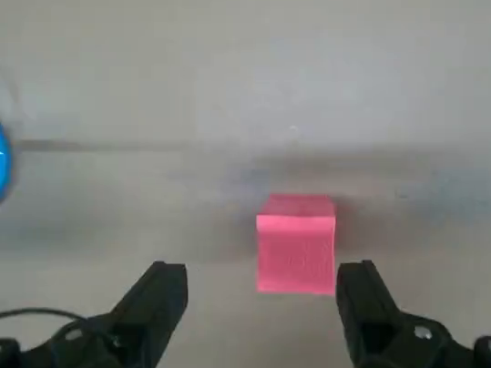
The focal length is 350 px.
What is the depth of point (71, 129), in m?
0.41
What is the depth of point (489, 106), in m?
0.36
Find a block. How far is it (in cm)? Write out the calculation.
Pixel: (297, 243)
Endpoints: (258, 243), (334, 245)
Size in pixels = sqrt((334 - 258)**2 + (245 - 243)**2) = 76 px
Real size ~ 5.7 cm
Distance from the camera = focal length * real size / size in pixels = 350 * 5.7 / 76 = 26.2 cm
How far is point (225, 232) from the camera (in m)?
0.40
